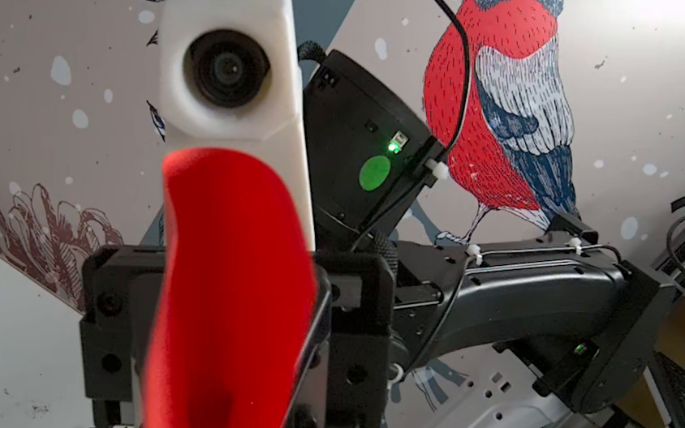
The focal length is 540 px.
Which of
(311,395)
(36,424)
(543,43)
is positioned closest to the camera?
(311,395)

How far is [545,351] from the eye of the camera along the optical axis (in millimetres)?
459

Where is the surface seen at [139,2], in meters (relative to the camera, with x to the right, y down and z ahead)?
(-0.263, -0.251, 0.693)

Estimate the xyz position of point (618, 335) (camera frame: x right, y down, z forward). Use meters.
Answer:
(0.193, 0.085, 0.423)

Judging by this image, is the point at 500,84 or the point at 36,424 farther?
the point at 500,84

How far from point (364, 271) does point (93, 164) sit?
2.157 ft

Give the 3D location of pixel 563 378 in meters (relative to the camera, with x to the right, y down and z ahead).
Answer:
(0.165, 0.121, 0.443)

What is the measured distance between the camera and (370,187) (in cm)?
25.0

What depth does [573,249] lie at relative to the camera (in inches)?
16.53

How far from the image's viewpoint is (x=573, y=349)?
447mm

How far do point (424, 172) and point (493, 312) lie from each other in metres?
0.124

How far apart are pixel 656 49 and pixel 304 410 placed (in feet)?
2.376

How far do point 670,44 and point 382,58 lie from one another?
1.088 feet

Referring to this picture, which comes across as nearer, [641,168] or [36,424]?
[36,424]

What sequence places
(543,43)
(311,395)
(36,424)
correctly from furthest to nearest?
(543,43) → (36,424) → (311,395)

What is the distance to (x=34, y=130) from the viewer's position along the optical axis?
71.8 centimetres

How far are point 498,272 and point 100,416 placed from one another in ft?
0.858

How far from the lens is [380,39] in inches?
28.29

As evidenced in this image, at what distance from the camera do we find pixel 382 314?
187mm

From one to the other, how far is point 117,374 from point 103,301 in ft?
0.087

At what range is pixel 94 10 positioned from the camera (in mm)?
692

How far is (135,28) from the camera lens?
0.699 meters

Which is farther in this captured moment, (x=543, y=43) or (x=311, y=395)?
(x=543, y=43)
